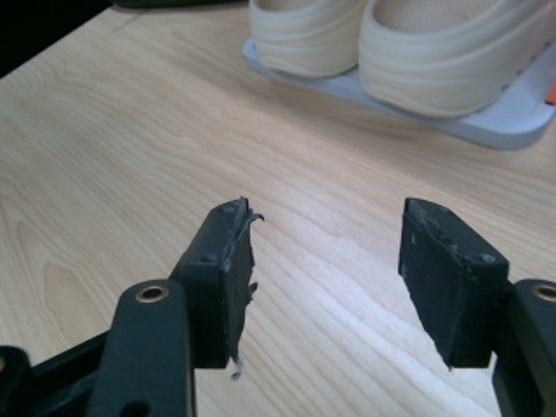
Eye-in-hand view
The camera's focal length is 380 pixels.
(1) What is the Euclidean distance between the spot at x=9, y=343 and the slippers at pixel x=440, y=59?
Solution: 11.3in
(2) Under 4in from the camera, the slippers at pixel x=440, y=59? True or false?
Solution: false
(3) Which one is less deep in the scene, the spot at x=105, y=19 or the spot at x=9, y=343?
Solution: the spot at x=9, y=343
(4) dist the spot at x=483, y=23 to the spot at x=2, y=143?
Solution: 16.1in
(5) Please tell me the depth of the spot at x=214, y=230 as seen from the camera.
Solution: 3.4in
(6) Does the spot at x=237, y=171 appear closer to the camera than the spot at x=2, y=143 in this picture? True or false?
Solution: true
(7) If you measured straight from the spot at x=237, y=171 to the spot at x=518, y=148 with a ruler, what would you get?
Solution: 6.7in
